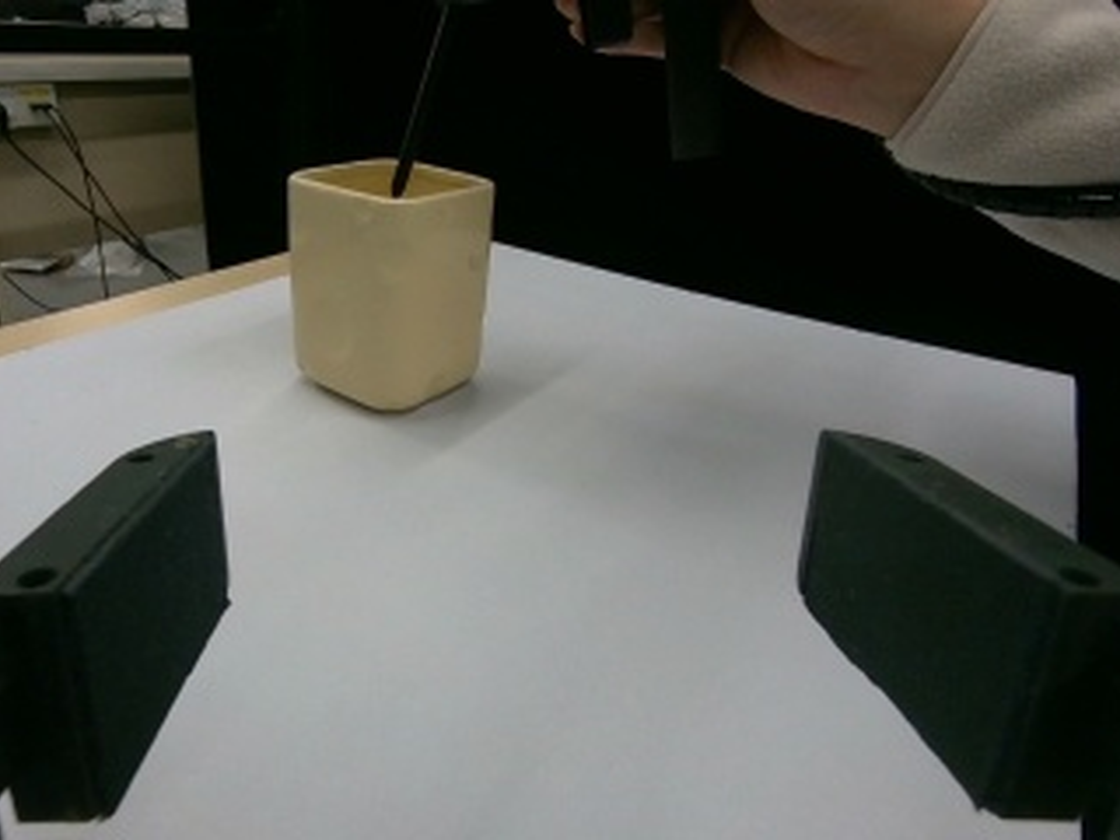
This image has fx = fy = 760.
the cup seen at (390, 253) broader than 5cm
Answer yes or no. yes
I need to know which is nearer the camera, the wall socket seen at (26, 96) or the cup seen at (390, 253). The cup, I think.
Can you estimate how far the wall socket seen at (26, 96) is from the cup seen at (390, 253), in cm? About 139.4cm, straight-line.
